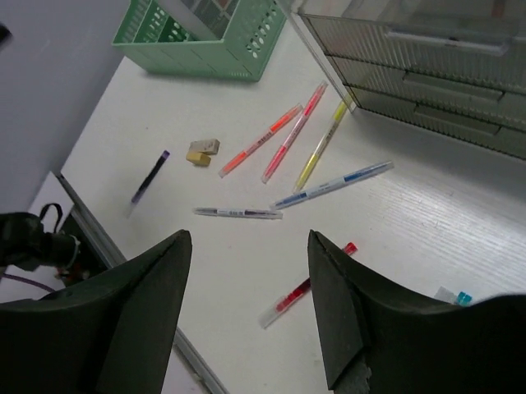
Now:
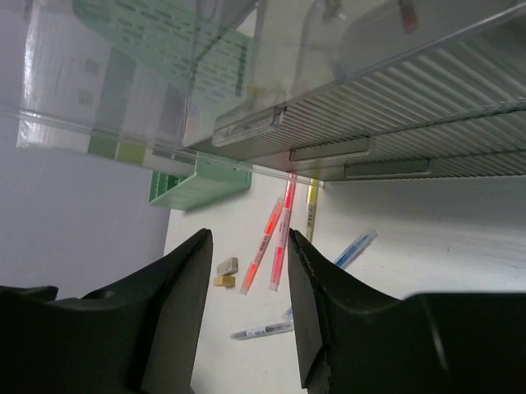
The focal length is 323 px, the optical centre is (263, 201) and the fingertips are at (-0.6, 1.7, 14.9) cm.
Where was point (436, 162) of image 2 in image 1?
[506, 131]
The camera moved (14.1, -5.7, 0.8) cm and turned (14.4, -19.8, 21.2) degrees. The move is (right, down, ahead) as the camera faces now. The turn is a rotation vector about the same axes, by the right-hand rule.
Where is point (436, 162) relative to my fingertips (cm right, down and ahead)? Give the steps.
Match in image 1: (506, 131)
Lens distortion: small
Corrected for the turn = (506, 131) rotated by (-14.4, 19.8, -21.2) degrees = (671, 68)
Parallax in x = 671 - 436 = 235 px
Pixels from centre = 671 - 263 = 408 px
Depth = (focal length * move right - pixels from centre * move ahead) / parallax = (323 * 14.1 - 408 * 0.8) / 235 = (4554.3 - 326.4) / 235 = 4227.9 / 235 = 18.0 cm
Right of the camera ~ 9.8 cm
Down from the camera ~ -2.2 cm
Offset = (right, down, depth) - fingertips = (9.8, -2.2, 18.0) - (-0.6, 1.7, 14.9) = (10.4, -3.9, 3.1) cm
Would closing now pinch that exact spot? no
